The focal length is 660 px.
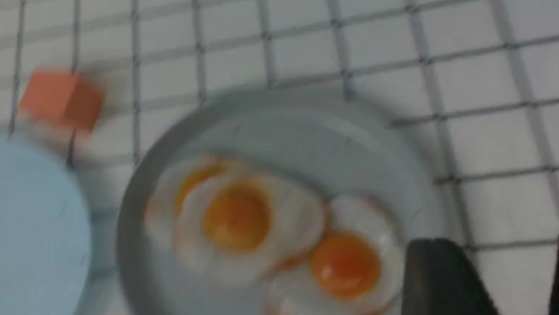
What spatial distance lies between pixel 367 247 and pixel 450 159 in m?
0.070

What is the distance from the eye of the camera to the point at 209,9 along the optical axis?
1.512 ft

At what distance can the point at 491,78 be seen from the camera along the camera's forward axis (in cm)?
39.0

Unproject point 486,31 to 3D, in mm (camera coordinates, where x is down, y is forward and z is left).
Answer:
(-75, 402, -123)

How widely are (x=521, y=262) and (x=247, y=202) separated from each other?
145 mm

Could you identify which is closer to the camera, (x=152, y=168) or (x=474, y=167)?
(x=474, y=167)

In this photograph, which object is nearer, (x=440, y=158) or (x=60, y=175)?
(x=440, y=158)

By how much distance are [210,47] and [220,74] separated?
0.024 m

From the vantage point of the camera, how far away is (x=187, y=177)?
0.403 m

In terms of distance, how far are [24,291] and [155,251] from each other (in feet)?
0.297

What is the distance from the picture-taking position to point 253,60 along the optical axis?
435 mm

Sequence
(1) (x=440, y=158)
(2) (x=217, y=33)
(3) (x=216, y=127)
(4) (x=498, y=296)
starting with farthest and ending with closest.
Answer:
(2) (x=217, y=33), (3) (x=216, y=127), (1) (x=440, y=158), (4) (x=498, y=296)

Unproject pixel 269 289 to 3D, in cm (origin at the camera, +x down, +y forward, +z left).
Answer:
(7.2, 36.7, 0.6)

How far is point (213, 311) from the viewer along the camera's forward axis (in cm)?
37.5

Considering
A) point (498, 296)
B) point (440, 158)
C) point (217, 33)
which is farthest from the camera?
point (217, 33)

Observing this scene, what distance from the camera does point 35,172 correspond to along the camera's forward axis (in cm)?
43.9

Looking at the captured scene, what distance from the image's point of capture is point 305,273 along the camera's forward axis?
364mm

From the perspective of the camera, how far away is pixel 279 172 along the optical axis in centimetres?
39.7

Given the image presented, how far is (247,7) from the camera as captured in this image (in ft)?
1.487

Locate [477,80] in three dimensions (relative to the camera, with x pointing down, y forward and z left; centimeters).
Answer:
(-4.5, 39.1, -11.5)

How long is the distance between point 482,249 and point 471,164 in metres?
0.047

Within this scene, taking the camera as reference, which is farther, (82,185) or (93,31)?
(93,31)

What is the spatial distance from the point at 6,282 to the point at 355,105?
0.244 m
